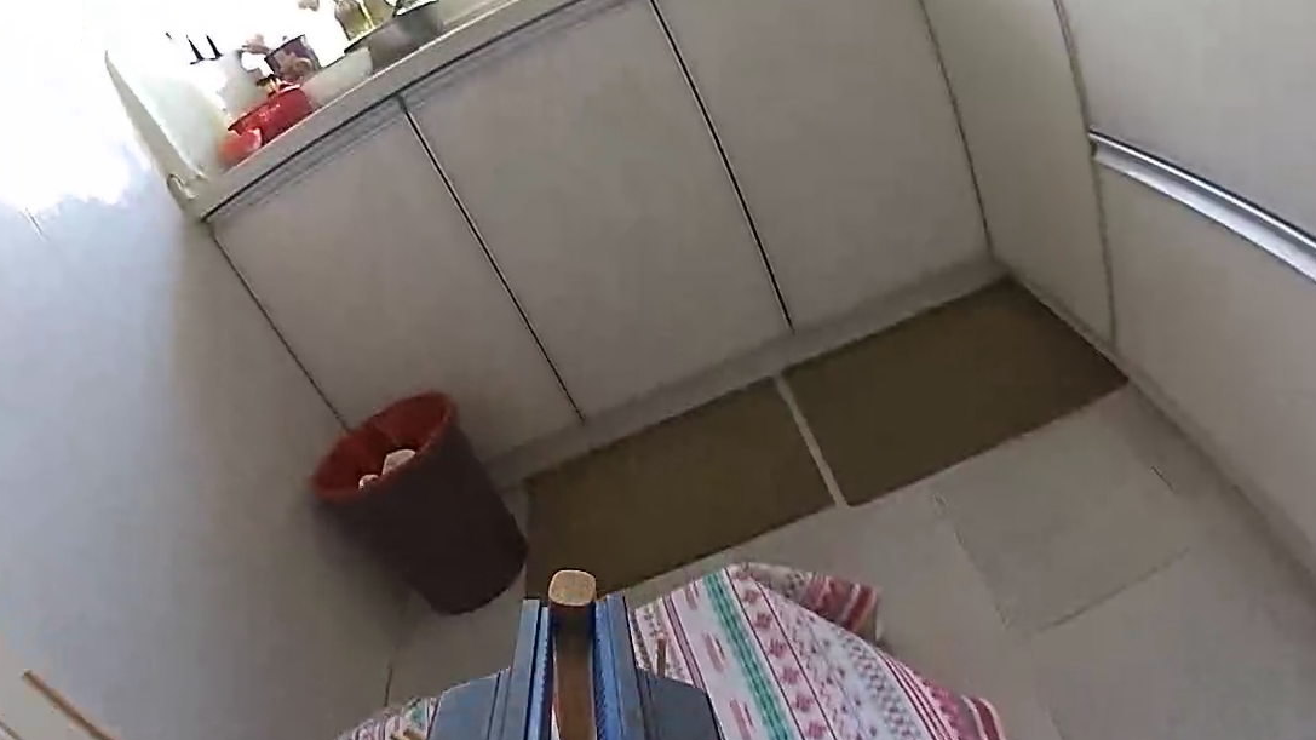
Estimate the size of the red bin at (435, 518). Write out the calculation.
True size ≈ 36.7 cm
Edges: (369, 418), (469, 609)
Size in pixels = √((469 - 369)² + (609 - 418)²) = 216 px
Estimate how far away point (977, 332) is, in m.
1.14
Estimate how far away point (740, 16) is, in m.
0.95
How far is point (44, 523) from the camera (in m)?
0.64
